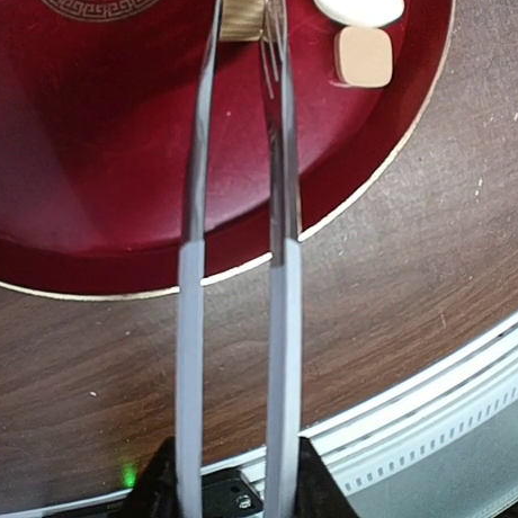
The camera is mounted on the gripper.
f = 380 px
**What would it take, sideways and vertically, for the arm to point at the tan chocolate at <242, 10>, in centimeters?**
right by 0.2; up by 12.2

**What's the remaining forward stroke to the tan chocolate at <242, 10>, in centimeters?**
8.9

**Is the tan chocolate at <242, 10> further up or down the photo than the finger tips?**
up

